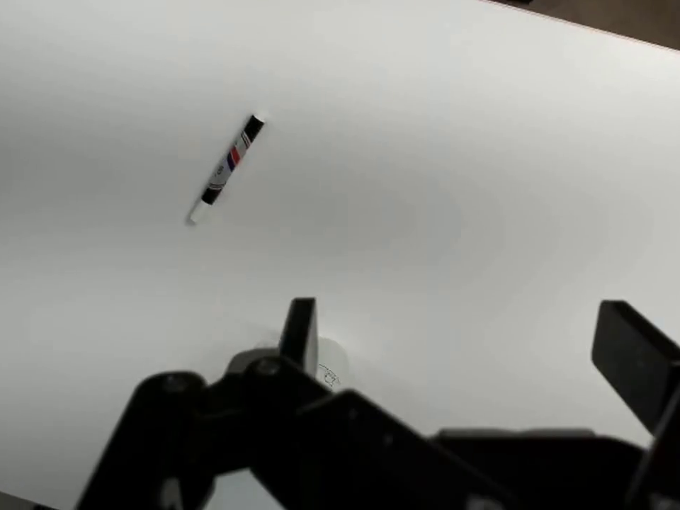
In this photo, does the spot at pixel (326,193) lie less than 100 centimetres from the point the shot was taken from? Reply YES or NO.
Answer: YES
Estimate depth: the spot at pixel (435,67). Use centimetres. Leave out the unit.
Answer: 53.0
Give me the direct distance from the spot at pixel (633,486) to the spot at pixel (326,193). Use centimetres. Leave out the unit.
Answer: 52.6
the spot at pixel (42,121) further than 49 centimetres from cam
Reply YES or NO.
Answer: YES
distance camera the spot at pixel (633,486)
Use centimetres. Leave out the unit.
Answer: 7.3
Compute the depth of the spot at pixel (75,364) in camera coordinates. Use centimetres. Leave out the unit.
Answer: 69.8
